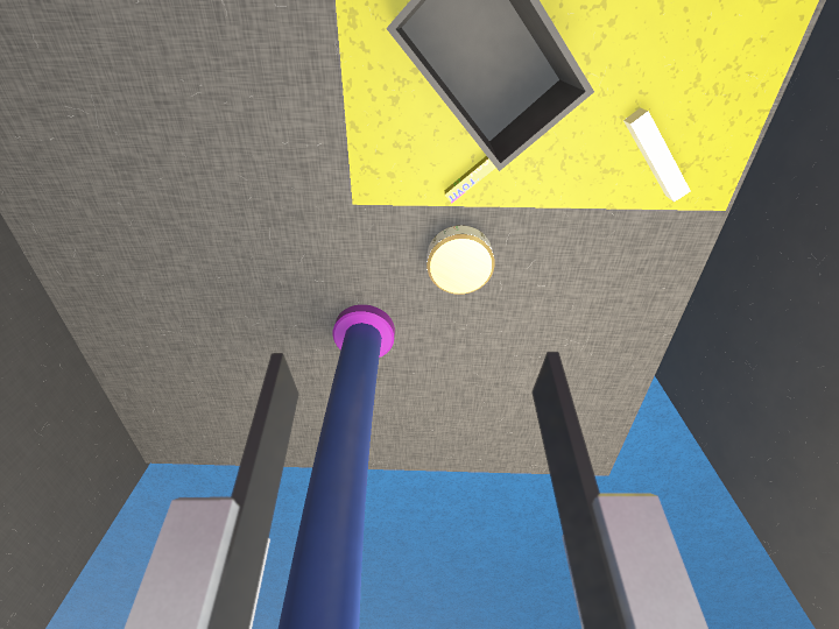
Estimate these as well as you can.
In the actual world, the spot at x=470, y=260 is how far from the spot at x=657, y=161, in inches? 9.1 inches
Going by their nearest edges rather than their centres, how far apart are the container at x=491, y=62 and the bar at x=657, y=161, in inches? 3.2 inches
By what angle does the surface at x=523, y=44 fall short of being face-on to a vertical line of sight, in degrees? 0 deg
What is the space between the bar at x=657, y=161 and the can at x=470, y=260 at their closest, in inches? 7.6 inches
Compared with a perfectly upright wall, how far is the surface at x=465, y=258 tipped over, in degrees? 90 deg
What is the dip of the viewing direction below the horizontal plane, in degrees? 55 deg
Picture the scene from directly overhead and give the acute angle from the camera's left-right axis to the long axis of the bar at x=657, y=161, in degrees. 48 deg
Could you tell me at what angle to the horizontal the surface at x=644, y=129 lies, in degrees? 0 deg
